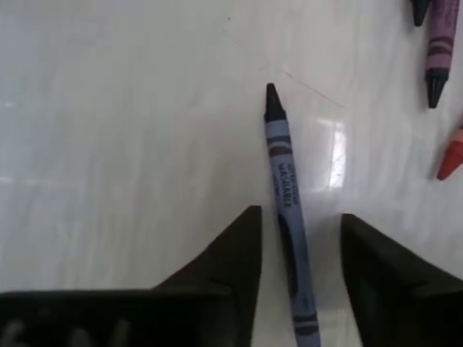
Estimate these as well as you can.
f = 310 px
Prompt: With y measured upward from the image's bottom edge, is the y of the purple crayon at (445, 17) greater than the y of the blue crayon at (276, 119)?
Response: Yes

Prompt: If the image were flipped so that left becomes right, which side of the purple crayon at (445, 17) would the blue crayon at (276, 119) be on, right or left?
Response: Right

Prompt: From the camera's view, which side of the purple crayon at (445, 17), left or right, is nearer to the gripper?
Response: Left

